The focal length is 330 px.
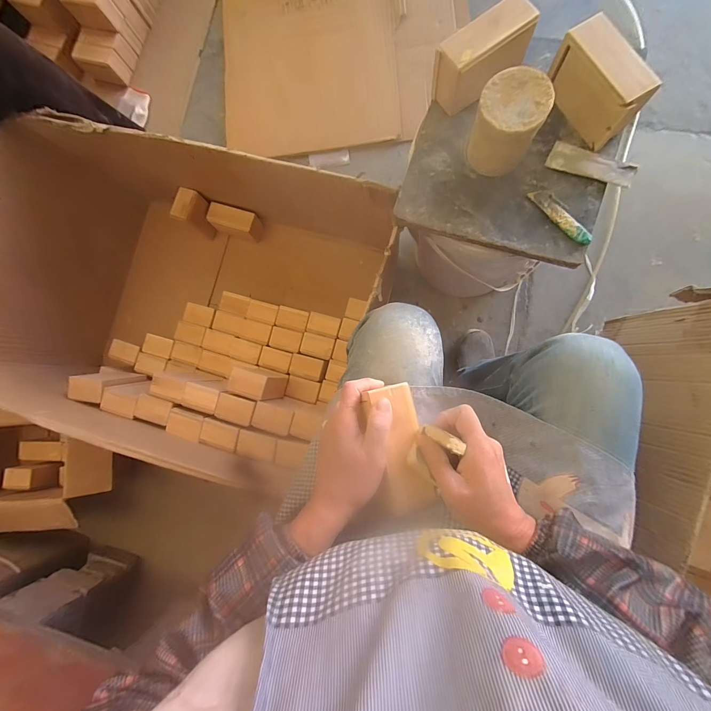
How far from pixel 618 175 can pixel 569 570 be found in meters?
0.493

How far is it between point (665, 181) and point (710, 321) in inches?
19.56

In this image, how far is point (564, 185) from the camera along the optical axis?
1.505 feet

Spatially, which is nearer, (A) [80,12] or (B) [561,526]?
(B) [561,526]

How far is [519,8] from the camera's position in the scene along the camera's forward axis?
41.0 cm

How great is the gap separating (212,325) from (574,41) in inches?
31.82

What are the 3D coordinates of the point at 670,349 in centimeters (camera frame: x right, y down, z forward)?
(49.4, -1.0, 51.2)

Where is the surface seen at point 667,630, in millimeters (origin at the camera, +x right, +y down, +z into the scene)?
(221, 195, 231)

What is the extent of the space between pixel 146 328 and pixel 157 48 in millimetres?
854

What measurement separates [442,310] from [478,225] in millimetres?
385

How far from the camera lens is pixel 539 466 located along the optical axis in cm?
38.1

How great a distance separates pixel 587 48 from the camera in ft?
1.311

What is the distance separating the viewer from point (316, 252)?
0.916 m

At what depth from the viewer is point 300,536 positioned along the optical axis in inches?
11.63

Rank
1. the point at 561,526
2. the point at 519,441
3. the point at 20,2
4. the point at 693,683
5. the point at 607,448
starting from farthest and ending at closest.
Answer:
the point at 20,2 → the point at 519,441 → the point at 607,448 → the point at 561,526 → the point at 693,683

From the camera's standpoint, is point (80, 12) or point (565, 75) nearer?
point (565, 75)

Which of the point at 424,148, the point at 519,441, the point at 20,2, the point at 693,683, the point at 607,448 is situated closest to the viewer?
the point at 693,683

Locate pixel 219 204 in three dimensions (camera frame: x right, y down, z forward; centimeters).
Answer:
(-35.7, -39.6, 85.6)

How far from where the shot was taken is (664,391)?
48.9cm

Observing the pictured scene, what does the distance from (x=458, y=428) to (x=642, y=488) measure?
37.7cm

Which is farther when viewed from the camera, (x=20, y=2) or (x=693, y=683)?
(x=20, y=2)

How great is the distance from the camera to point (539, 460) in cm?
38.2

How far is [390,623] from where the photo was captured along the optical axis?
0.581 ft
